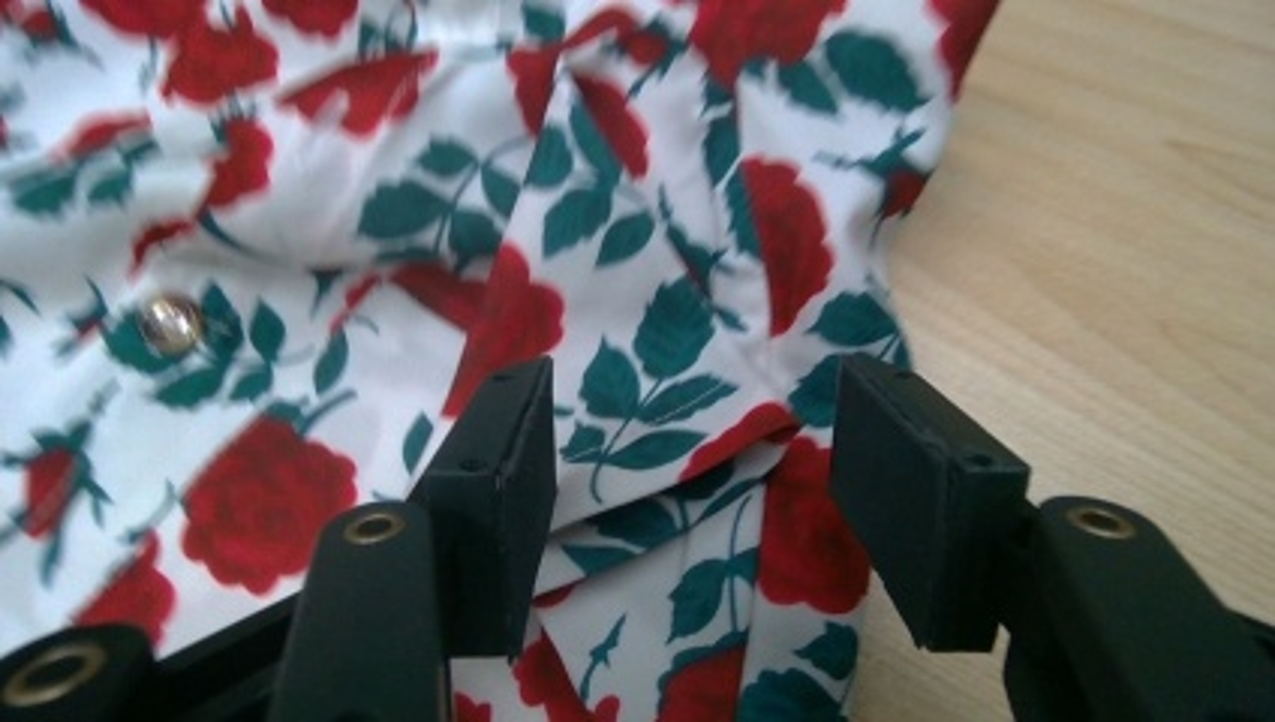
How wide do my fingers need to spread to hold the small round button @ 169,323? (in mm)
14 millimetres
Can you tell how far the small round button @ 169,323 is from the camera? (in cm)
14.4 centimetres
